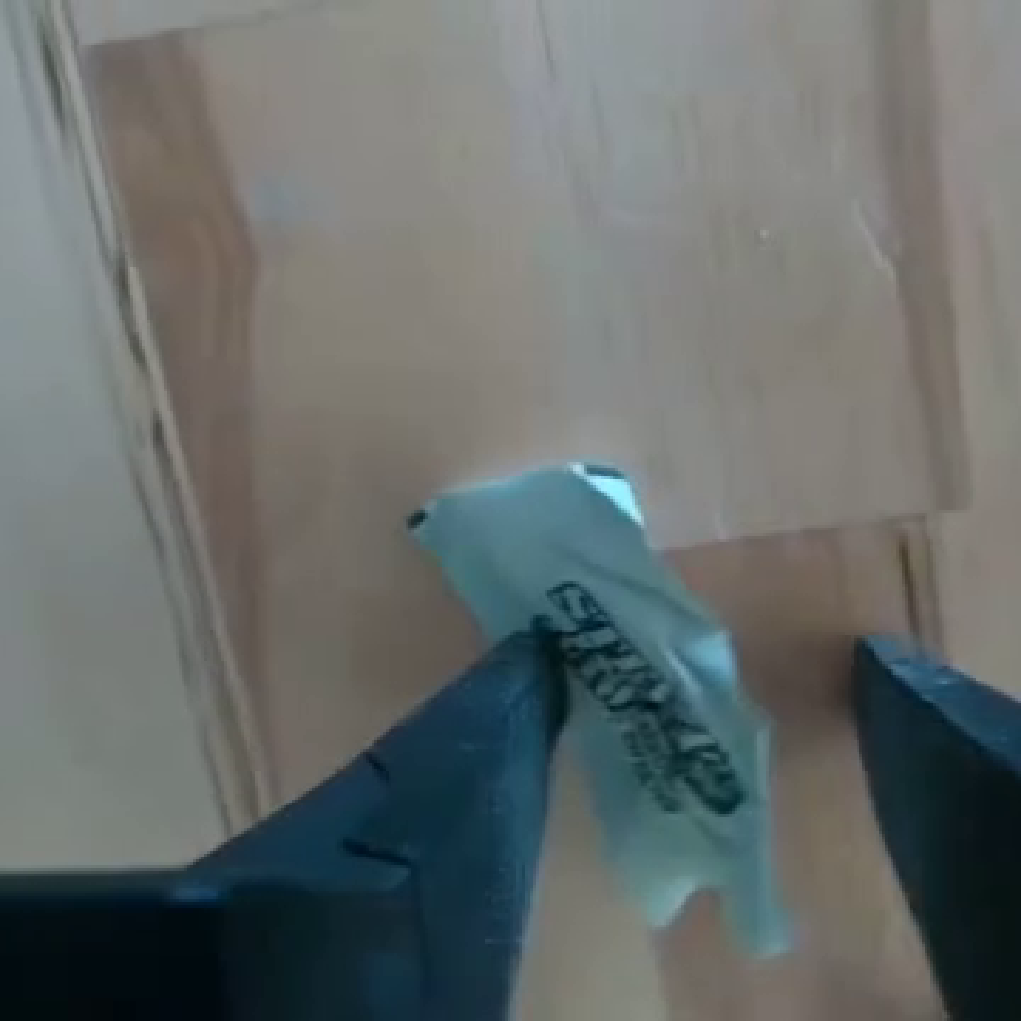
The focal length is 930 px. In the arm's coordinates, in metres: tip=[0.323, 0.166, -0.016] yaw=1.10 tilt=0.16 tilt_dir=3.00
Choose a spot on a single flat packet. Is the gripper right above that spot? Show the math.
Single flat packet: at (628, 721)
Spot straight below the gripper: (718, 667)
Error right in the picture ~ -0.010 m
Error up in the picture ~ -0.002 m
Picture right, in the arm's axes = (cos(yaw), sin(yaw)) = (cos(1.10), sin(1.10)) = (0.454, 0.891)
Picture up, in the arm's axes = (-sin(yaw), cos(yaw)) = (-0.891, 0.454)
Move = error right * picture right + error up * picture up = -0.010 * (0.454, 0.891) + (-0.002) * (-0.891, 0.454) = (-0.003, -0.010) m
New position = tip + move = (0.323, 0.166) + (-0.003, -0.010) = (0.320, 0.156) m
Distance to move = sqrt((-0.003)**2 + (-0.010)**2) = 0.010 m
Lined up (within 0.02 m)? 0.010 < 0.02, so yes
